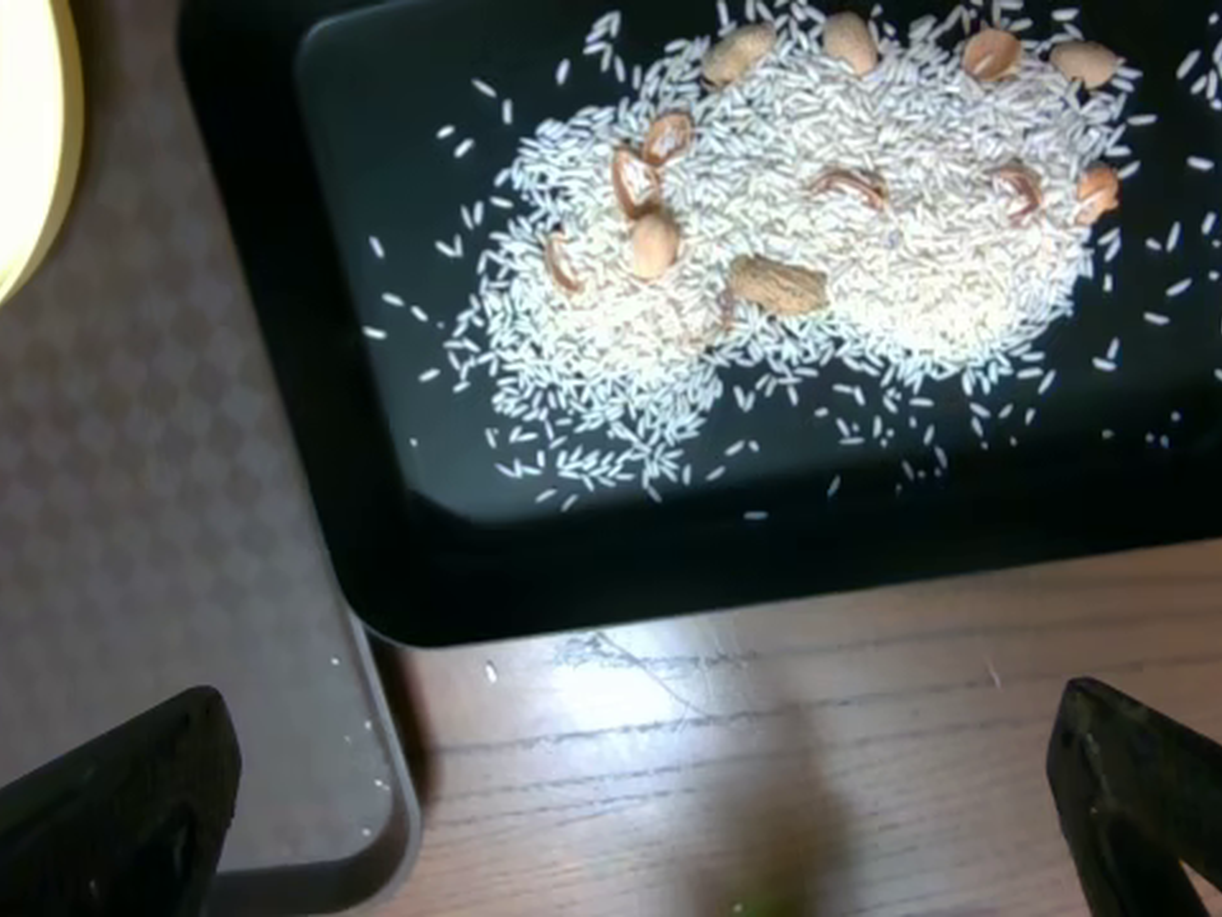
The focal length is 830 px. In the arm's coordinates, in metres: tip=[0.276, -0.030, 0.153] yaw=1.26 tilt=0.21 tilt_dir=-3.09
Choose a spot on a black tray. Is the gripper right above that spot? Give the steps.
Black tray: pixel (324, 77)
Where the gripper would land: (669, 444)
Gap right in the picture ≈ -0.099 m
Gap up in the picture ≈ 0.106 m
Picture right, in the arm's axes = (cos(yaw), sin(yaw)) = (cos(1.26), sin(1.26)) = (0.306, 0.952)
Picture up, in the arm's axes = (-sin(yaw), cos(yaw)) = (-0.952, 0.306)
Move = gap right * picture right + gap up * picture up = -0.099 * (0.306, 0.952) + 0.106 * (-0.952, 0.306) = (-0.131, -0.062) m
Target = tip + move = (0.276, -0.030) + (-0.131, -0.062) = (0.145, -0.092) m
Length of the move = sqrt((-0.131)^2 + (-0.062)^2) = 0.145 m
Lined up (within 0.02 m)? 0.145 >= 0.02, so no
